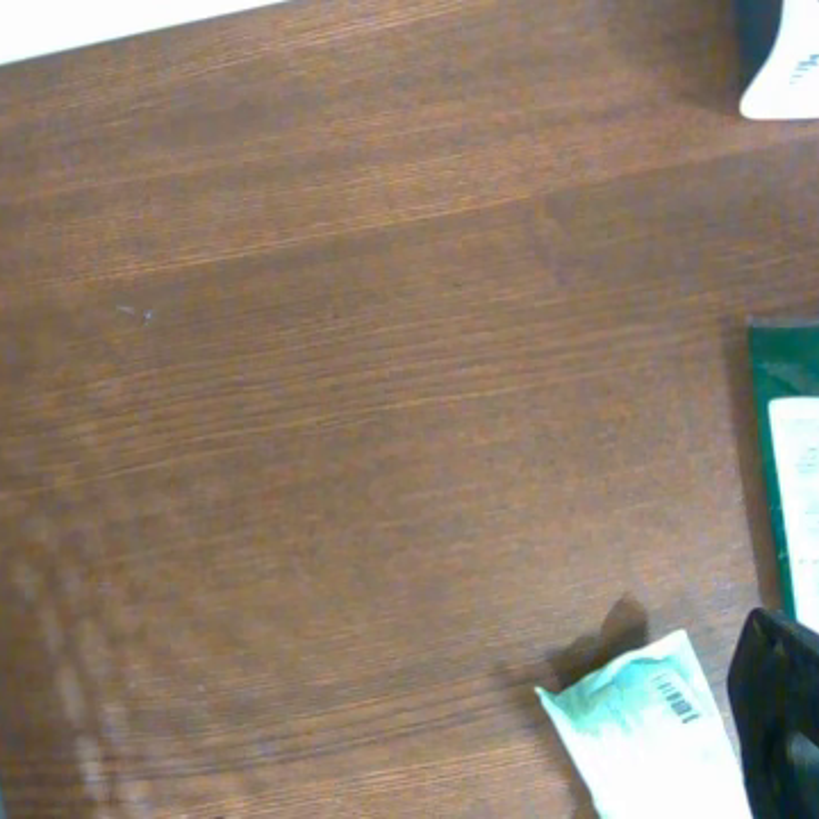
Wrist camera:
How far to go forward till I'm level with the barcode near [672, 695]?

about 0.18 m

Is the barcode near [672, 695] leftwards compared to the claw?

no

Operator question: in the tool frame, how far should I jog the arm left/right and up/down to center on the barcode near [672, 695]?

right 0.17 m, down 0.20 m

